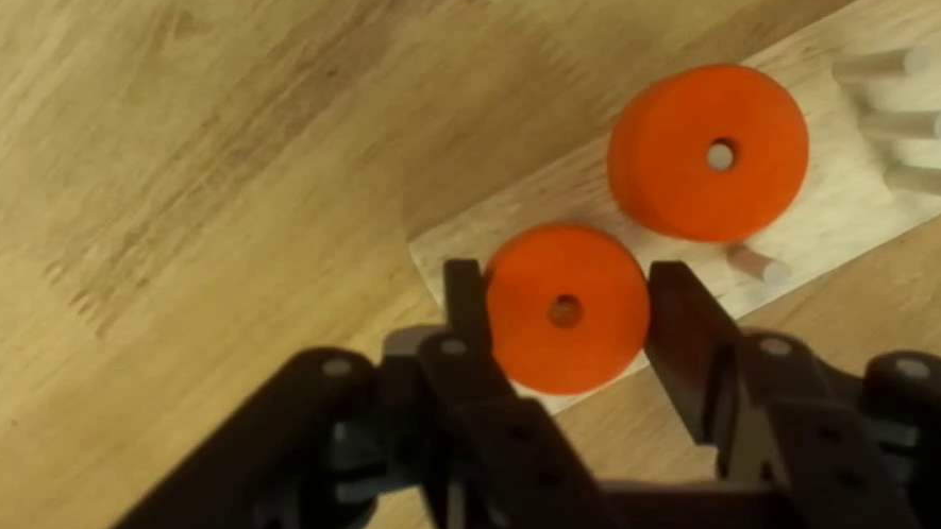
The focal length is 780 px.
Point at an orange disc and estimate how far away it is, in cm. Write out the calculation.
Pixel: (569, 309)
Endpoints: (556, 224), (580, 392)
Apparent size = √((580 − 556)² + (392 − 224)²) = 170 px
Real size ≈ 3.5 cm
Depth = focal length × real size ÷ apparent size = 780 × 3.5 ÷ 170 = 16.1 cm
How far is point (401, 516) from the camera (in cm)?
20.3
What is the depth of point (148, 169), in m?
0.191
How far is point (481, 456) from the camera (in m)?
0.092
